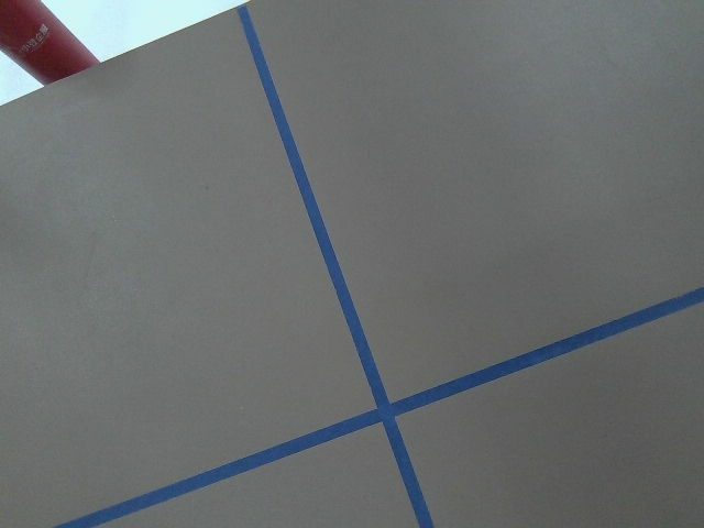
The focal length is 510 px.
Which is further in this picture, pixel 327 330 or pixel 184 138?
pixel 184 138

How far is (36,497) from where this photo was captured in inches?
16.20

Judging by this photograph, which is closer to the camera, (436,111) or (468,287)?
(468,287)

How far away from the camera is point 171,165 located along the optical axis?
465mm

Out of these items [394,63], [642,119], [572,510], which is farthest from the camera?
[394,63]

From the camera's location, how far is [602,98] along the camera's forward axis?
425mm

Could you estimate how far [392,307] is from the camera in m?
0.409

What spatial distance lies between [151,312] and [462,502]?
0.290 m

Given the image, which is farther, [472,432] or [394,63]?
[394,63]

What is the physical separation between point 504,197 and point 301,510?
0.291 metres

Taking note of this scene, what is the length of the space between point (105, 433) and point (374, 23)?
0.426m

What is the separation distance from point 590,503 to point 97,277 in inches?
16.98

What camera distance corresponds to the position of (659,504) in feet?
1.158

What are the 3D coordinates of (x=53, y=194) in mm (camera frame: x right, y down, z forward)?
(-278, -68, 475)

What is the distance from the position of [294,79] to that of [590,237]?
0.289 metres

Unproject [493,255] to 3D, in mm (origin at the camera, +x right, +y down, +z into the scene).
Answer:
(112, -9, 407)

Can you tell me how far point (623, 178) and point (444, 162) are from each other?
0.141 meters

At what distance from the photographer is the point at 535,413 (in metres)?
0.377

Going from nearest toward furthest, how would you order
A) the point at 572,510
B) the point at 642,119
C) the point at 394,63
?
the point at 572,510 < the point at 642,119 < the point at 394,63

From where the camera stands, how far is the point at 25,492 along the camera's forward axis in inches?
16.30

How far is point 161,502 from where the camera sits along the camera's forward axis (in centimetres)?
39.8

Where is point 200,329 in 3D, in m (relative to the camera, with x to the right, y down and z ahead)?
(-0.126, 0.052, 0.426)

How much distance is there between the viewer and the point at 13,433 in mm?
426
